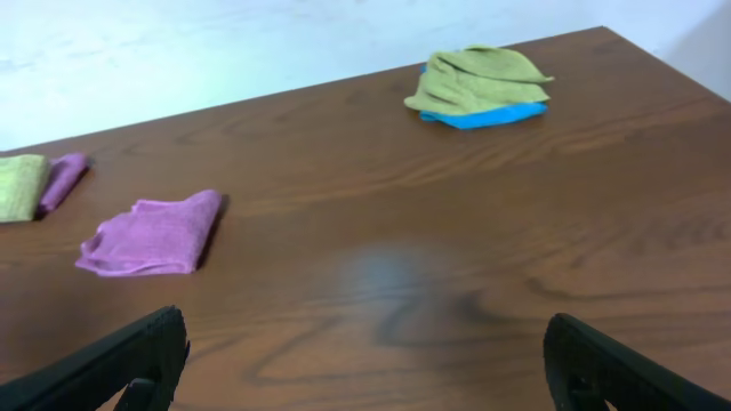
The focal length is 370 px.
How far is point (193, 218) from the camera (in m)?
0.500
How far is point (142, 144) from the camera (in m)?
0.718
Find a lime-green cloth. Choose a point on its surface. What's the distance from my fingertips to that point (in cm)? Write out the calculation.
Where the fingertips would meet: pixel (361, 339), depth ~ 9.5 cm
Lime-green cloth: pixel (481, 79), depth ~ 60.7 cm
Forward = object depth - fingertip depth = 60.7 - 9.5 = 51.2 cm
Right of the fingertips ~ 19.6 cm
Down from the fingertips ~ -23.9 cm
Straight-line distance = sqrt(forward**2 + right**2 + down**2) = sqrt(51.2**2 + 19.6**2 + (-23.9)**2) = 59.8 cm
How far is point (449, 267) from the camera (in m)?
0.427
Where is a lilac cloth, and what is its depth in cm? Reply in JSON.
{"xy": [149, 241], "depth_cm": 47.8}
